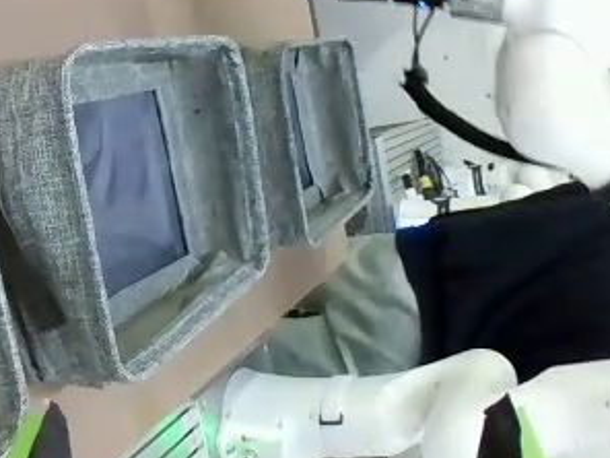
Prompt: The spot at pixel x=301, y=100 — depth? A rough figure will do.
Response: Around 101 cm.

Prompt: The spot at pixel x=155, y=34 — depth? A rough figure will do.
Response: Around 69 cm.

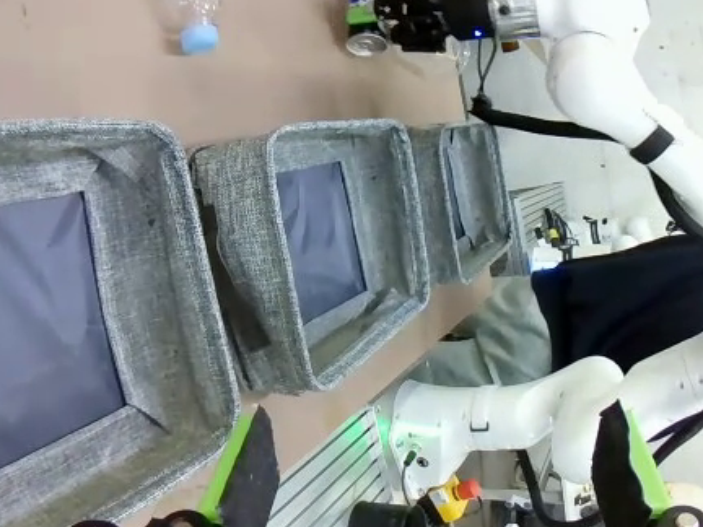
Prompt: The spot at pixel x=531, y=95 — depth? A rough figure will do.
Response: Around 347 cm.

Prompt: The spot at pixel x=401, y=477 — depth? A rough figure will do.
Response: Around 99 cm.

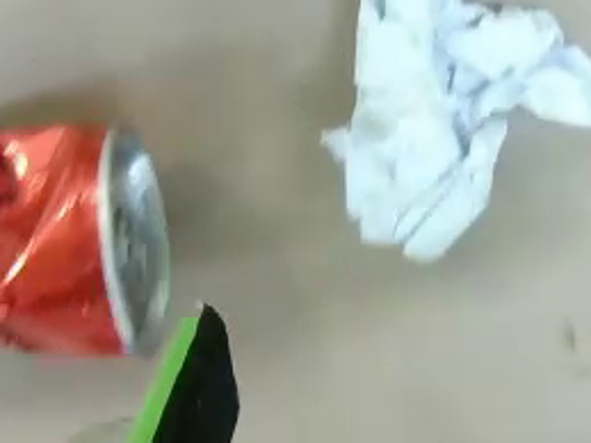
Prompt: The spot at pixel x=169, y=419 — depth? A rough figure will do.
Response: Around 12 cm.

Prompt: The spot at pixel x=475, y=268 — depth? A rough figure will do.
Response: Around 22 cm.

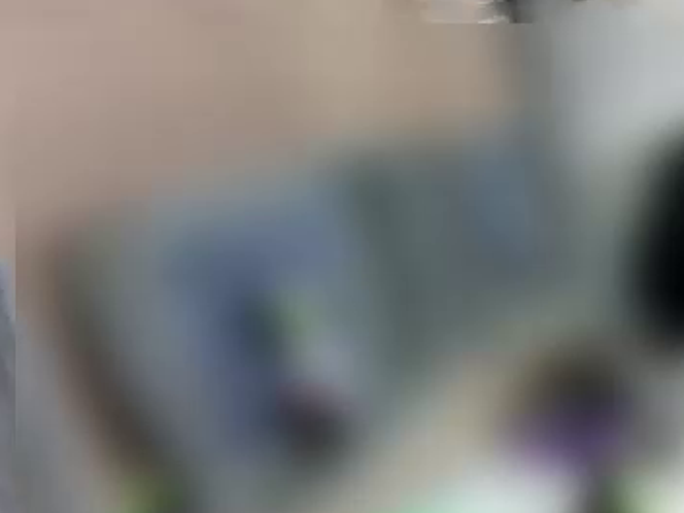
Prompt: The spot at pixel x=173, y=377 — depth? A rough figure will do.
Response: Around 46 cm.

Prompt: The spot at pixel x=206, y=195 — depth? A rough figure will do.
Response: Around 51 cm.

